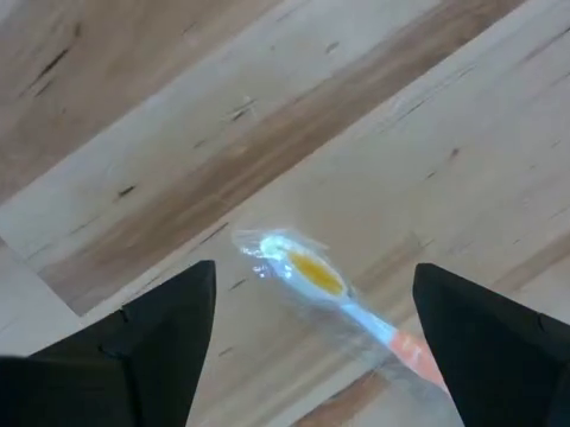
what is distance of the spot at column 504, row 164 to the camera approx. 15.0 centimeters
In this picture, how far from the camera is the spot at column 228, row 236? approx. 13.5 centimeters
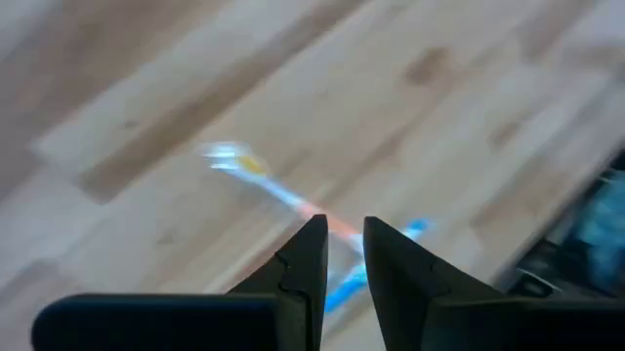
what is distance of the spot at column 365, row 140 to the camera approx. 24.1 centimeters
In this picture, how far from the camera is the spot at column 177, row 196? approx. 19.0 centimeters
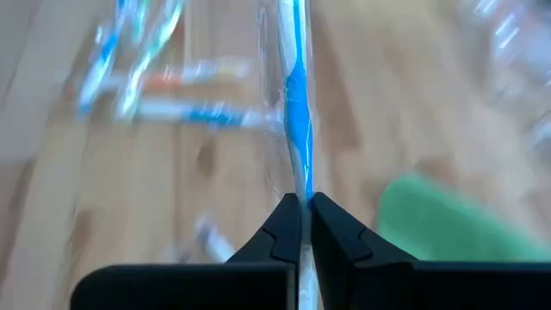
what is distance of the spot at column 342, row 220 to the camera approx. 7.9 centimeters
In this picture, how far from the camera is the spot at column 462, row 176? approx. 26.0 centimeters
